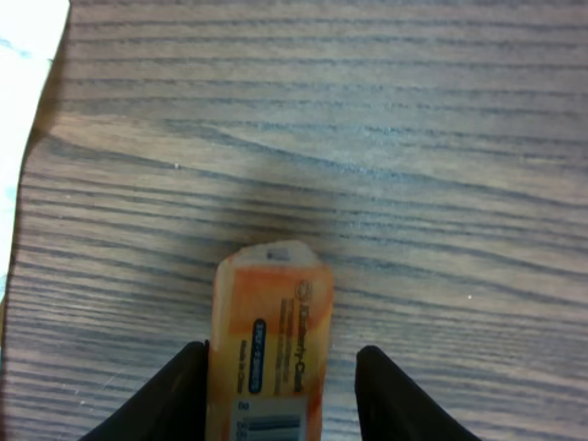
Looking at this photo, what's the depth of the surface at x=566, y=212? No need to be exact.
5 in

Distance of the surface at x=385, y=116 from the lens? No need to be exact.
5 in

Along the viewing direction, how far away is the surface at x=130, y=184? No need to be exact.
5 in

What's the distance from my viewpoint to the surface at x=567, y=262? No need to be exact.
5 in

Can you tell how far the surface at x=375, y=353 is from the camera? No need to be exact.
3 in

